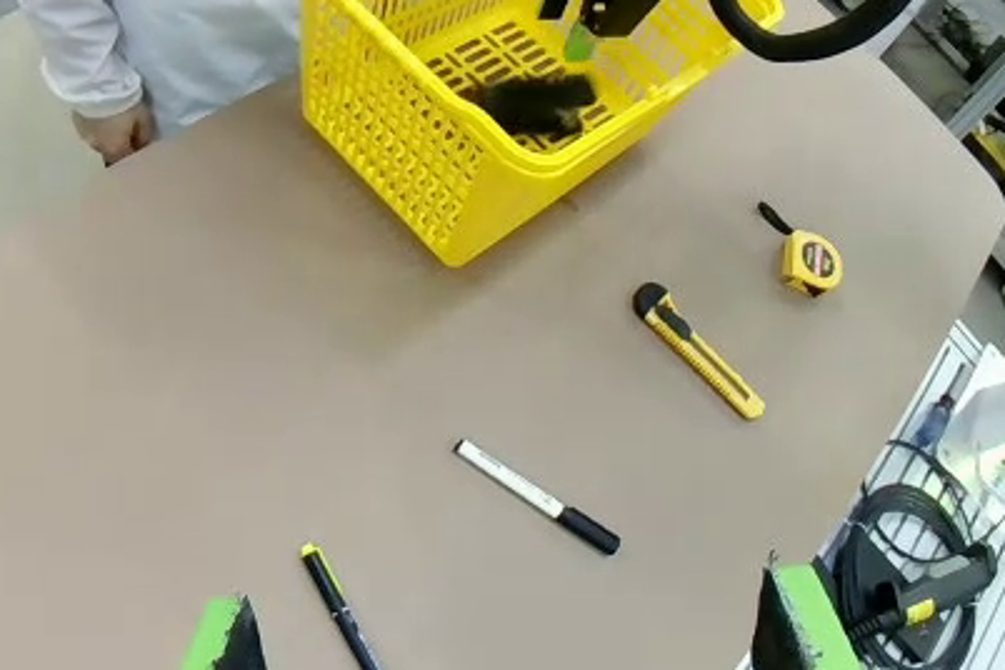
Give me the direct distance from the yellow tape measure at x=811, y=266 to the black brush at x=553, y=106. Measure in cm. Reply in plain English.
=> Just about 28.8 cm.
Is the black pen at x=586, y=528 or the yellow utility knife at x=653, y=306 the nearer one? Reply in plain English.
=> Going with the black pen.
